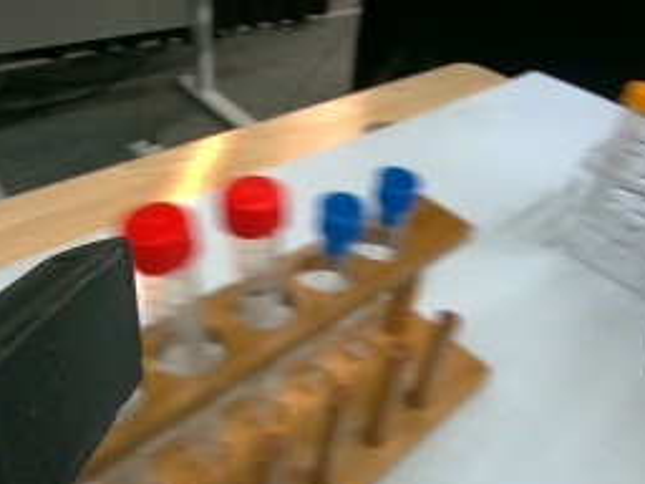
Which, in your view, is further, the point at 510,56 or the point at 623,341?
the point at 510,56

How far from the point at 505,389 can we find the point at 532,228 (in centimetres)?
15.7

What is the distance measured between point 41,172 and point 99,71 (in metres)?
0.655

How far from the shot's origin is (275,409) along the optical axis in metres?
0.242

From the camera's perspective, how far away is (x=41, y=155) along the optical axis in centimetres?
154.6

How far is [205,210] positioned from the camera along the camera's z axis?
0.378 metres

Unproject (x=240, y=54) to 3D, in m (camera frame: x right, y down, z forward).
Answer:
(-0.330, -0.764, 2.240)

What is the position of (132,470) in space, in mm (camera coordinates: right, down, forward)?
(-66, 79, 192)

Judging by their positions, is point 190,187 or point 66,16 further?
point 66,16

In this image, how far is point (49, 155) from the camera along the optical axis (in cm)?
154.9

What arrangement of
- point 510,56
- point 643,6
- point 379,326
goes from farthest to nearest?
point 510,56 → point 643,6 → point 379,326

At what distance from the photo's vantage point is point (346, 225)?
18.2 centimetres

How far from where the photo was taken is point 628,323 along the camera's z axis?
32.6 cm

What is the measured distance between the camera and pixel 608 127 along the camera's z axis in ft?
1.799

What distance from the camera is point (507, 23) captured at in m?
1.264

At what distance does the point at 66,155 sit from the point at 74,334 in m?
1.653

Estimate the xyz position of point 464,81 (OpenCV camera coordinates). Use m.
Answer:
(0.173, -0.194, 0.655)

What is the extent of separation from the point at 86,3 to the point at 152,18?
193 millimetres

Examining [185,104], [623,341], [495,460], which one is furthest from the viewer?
[185,104]

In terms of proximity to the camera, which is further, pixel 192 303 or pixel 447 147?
pixel 447 147

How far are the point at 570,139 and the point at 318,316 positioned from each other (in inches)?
16.57

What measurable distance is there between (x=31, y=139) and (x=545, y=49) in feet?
4.585

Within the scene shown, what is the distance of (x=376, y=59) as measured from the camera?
160.1 centimetres
